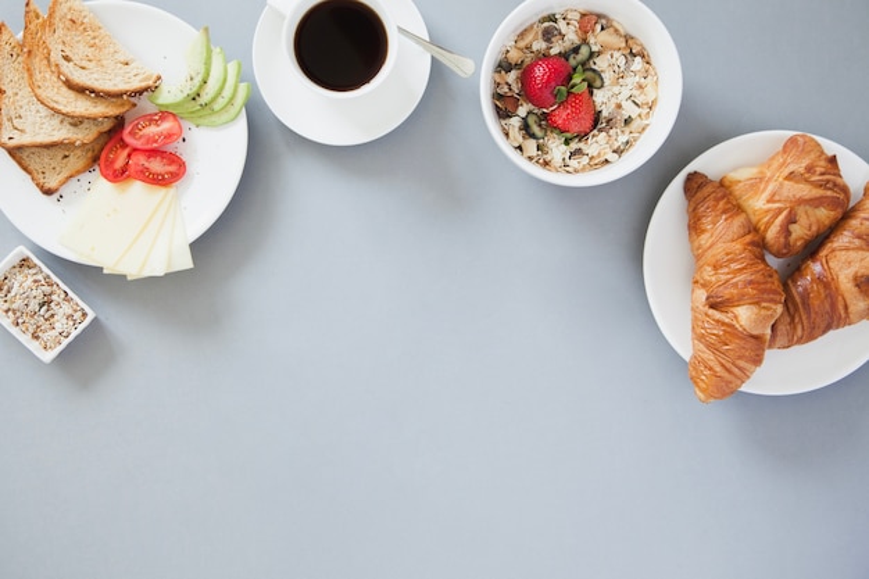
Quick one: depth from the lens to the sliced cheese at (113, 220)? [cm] About 75.7 centimeters.
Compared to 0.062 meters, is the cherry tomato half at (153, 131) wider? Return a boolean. False
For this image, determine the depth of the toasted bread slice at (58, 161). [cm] About 75.5 centimeters.
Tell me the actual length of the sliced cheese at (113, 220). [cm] About 8.7 centimeters.
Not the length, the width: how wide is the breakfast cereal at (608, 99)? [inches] About 4.7 inches.
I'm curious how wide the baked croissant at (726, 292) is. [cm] About 6.2 centimeters.
